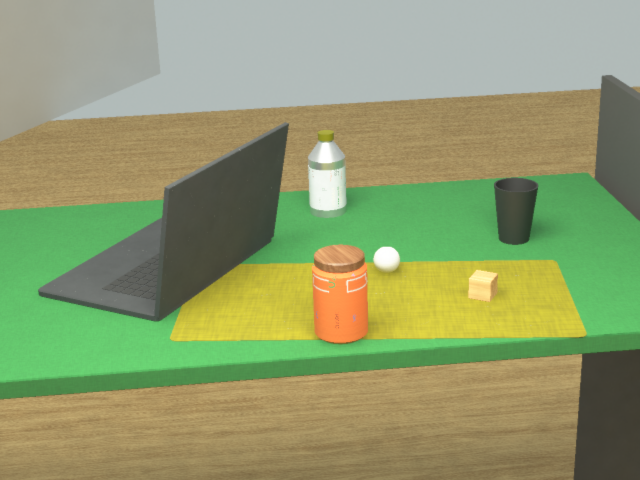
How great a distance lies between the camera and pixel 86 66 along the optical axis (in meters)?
6.289

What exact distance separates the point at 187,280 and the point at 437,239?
473mm

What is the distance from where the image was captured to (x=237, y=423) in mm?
2968

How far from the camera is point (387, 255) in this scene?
1.686 m

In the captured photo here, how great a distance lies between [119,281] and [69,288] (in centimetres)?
7.9

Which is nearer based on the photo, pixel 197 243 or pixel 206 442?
pixel 197 243

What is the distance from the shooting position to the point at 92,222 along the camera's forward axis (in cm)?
197.1

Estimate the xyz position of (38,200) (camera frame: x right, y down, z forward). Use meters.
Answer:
(-1.285, -0.180, 4.769)

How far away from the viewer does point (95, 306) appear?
1620mm

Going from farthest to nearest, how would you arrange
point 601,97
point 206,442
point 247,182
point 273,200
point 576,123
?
point 576,123
point 206,442
point 601,97
point 273,200
point 247,182

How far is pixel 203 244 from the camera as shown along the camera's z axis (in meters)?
1.619

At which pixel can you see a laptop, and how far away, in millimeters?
[193,236], 1581 millimeters

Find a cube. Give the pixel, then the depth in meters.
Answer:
[483,285], 1.591 meters

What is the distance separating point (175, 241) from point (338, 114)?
4483 millimetres

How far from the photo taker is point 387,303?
1.605 m

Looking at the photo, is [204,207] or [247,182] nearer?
[204,207]

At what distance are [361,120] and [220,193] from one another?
4264 mm

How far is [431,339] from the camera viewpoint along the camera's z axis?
149.3 centimetres

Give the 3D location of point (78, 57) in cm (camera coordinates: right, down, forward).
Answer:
(-143.4, -108.4, 620.6)
